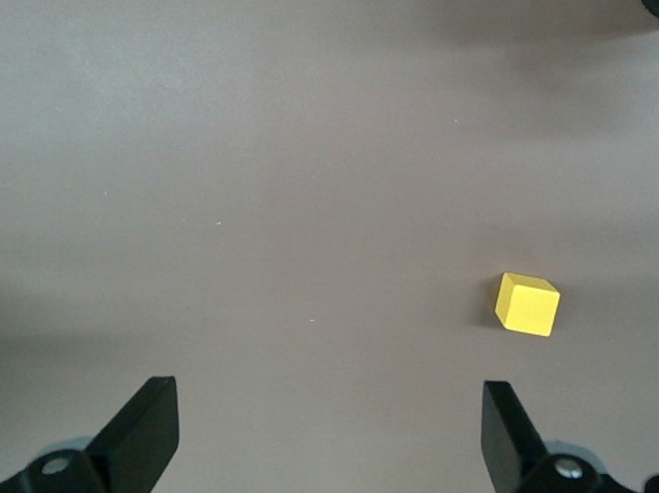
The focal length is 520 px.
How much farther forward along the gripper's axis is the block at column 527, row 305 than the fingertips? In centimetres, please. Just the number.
36.2
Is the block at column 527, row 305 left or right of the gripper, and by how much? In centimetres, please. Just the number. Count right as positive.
17.8
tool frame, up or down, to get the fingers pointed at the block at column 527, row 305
down
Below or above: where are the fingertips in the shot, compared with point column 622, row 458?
above
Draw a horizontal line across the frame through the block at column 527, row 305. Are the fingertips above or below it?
below
